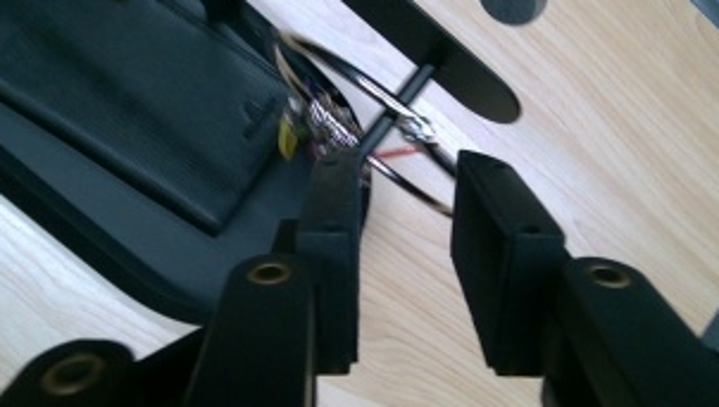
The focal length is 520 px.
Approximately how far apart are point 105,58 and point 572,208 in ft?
0.974

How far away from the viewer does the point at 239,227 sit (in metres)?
0.299

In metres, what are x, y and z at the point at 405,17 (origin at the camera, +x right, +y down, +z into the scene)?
(0.011, -0.044, 0.121)

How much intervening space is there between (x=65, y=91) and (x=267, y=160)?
11.6cm

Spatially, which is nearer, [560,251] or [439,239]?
[560,251]

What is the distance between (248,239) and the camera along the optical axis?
0.982ft

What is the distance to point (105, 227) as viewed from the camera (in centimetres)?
28.7

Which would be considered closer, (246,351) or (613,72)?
(246,351)

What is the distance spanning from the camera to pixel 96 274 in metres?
0.289

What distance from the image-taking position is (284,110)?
0.969 ft

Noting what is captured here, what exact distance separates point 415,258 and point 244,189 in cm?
11.0

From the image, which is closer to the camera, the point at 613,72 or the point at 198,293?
the point at 198,293

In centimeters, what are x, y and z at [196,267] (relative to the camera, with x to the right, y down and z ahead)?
(-9.2, 3.6, 29.5)

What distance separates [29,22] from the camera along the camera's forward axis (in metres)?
0.280

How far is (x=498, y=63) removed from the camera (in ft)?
1.066

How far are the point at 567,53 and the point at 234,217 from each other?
236mm

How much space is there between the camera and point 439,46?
4.78 inches

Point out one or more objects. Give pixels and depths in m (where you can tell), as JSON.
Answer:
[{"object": "thin wire key ring", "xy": [398, 146]}, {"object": "black oval tray", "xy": [41, 222], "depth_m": 0.284}, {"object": "flat black rectangular block", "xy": [77, 58], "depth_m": 0.284}]
